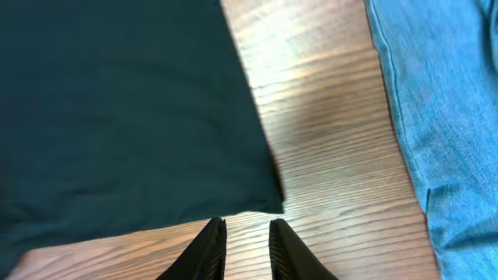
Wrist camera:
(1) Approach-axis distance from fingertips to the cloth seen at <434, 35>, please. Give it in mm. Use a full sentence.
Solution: The axial distance from the jaws to the cloth seen at <434, 35> is 145 mm.
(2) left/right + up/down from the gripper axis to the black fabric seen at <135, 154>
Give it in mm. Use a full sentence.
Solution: The sideways and vertical offset from the gripper's axis to the black fabric seen at <135, 154> is 134 mm left and 71 mm down.
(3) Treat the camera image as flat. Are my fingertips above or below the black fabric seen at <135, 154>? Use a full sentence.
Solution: In the camera image, the fingertips are below the black fabric seen at <135, 154>.
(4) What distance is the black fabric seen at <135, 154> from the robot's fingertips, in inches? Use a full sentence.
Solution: Measured from the fingertips, the black fabric seen at <135, 154> is 9.7 in away.
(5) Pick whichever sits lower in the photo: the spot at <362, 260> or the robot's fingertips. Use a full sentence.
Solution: The spot at <362, 260> is lower in the photo.
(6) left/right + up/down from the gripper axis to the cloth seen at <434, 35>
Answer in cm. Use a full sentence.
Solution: To line the gripper up with the cloth seen at <434, 35> in its own frame, it should move 14.9 cm right and 6.3 cm up.
